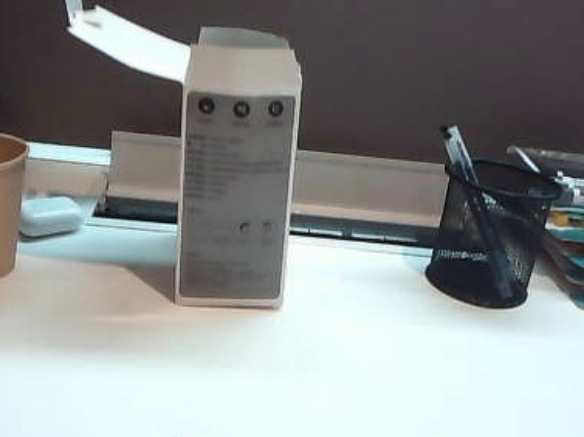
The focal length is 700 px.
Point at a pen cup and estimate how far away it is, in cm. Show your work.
Location: (490, 231)
Endpoints: (464, 299), (508, 165)
Span in pixels = √((508 - 464)² + (299 - 165)²) = 141 px
Physical span ≈ 12.1 cm
Distance = focal length × physical span / span in pixels = 700 × 12.1 / 141 = 60.1 cm
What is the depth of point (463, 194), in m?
0.565
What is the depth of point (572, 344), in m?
0.521
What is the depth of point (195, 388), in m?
0.423
